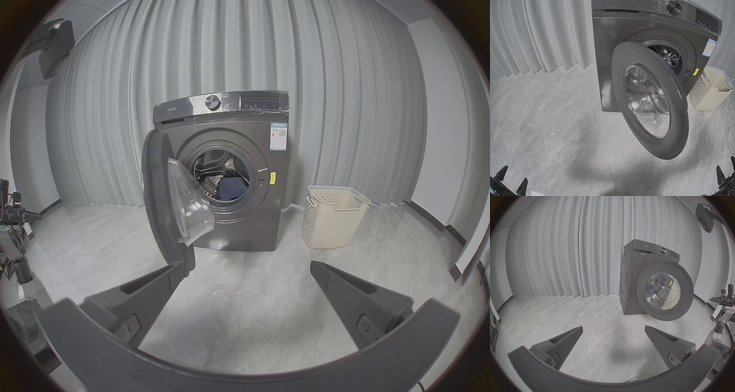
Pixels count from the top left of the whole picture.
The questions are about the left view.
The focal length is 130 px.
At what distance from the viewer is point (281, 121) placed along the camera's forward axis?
0.469 meters

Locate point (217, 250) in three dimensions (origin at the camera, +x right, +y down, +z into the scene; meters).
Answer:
(-0.176, 0.353, 0.806)

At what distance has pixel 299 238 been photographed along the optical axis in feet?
2.911

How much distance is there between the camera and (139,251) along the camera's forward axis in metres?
0.742

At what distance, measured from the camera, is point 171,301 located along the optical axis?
48.1 centimetres

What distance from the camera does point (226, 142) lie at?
0.528 m

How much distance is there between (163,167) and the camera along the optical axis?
0.820 ft

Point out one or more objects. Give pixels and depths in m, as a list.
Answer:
- washing machine (246, 232): 0.716 m

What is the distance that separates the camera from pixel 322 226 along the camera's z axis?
69.4 centimetres

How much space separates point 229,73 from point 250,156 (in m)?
0.827

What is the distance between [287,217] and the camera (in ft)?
3.697

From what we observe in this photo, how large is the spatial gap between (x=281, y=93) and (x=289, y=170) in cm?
71.3

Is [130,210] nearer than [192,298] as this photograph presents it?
No

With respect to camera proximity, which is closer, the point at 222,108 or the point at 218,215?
the point at 222,108

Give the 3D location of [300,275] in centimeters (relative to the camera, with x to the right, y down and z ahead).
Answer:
(29.9, 43.2, 62.1)

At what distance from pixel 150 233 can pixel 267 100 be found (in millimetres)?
1188

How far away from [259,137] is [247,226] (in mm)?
438
